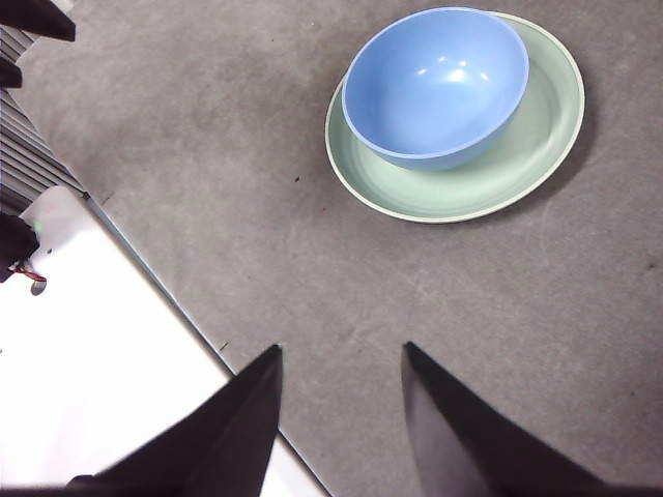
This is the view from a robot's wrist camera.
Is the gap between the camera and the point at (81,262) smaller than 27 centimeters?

Nope.

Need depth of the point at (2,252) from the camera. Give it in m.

The depth is 0.46 meters.

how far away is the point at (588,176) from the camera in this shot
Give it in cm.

I'd estimate 34 centimeters.

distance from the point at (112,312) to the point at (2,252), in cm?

I'd say 14 centimeters.

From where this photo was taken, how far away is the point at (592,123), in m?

Roughly 0.36 meters from the viewpoint.

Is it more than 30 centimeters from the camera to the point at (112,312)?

Yep.

